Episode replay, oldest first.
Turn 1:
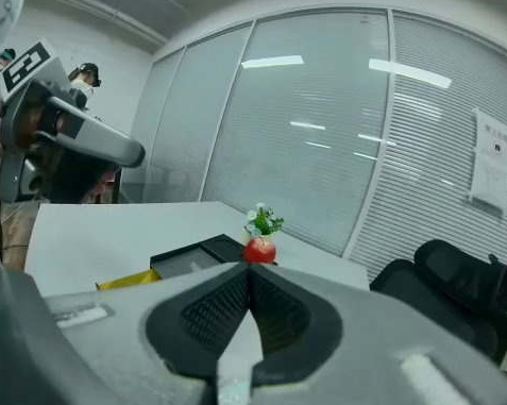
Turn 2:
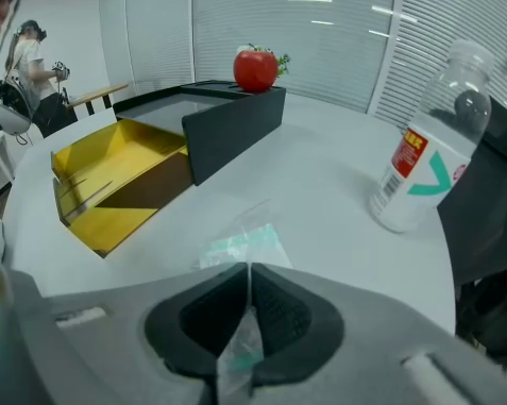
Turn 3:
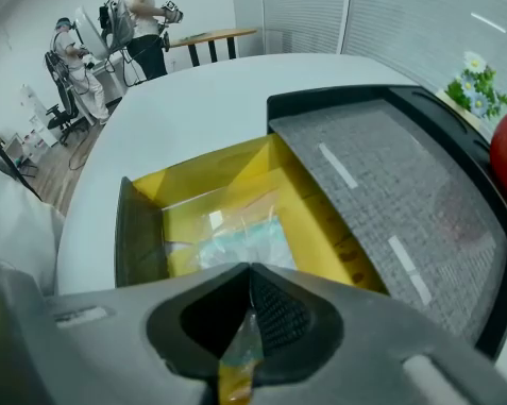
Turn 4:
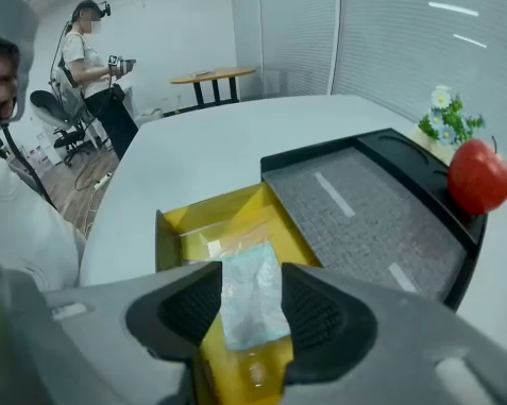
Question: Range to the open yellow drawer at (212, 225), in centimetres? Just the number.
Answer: 19.7

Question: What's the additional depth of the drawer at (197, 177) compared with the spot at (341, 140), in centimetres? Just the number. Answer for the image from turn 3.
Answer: 3.0

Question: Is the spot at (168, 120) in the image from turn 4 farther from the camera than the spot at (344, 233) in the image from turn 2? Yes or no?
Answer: yes

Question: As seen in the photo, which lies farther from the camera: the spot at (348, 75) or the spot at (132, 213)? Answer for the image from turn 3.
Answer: spot at (348, 75)

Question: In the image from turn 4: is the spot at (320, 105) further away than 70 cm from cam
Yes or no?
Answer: no

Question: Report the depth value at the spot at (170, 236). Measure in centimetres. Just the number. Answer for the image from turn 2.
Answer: 13.4

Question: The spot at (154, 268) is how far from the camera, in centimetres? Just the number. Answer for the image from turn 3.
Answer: 10.5

